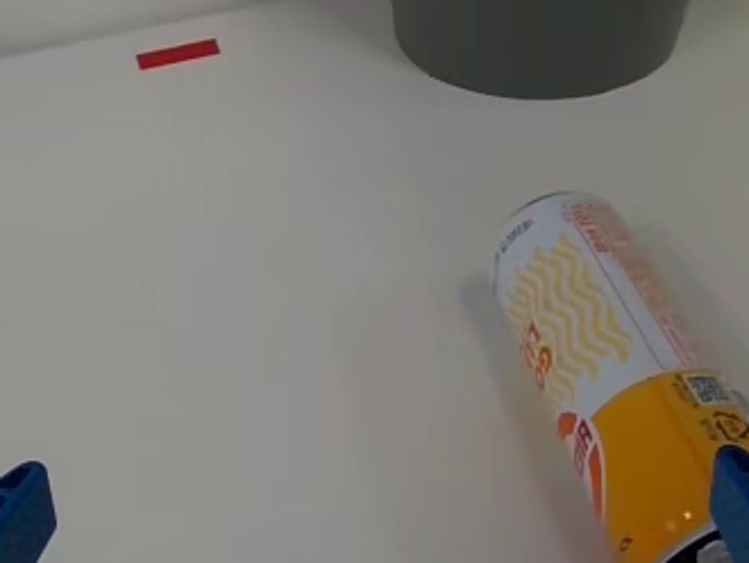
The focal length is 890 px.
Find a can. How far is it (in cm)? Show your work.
Pixel: (623, 382)
Opposite edges: (559, 438), (707, 364)
Size in pixels = √((707 - 559)² + (438 - 364)²) = 165 px
True size ≈ 4.9 cm
Distance from the camera = focal length × true size / size in pixels = 890 × 4.9 / 165 = 26.4 cm
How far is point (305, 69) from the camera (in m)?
0.492
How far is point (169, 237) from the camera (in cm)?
38.8
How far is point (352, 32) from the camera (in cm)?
52.1
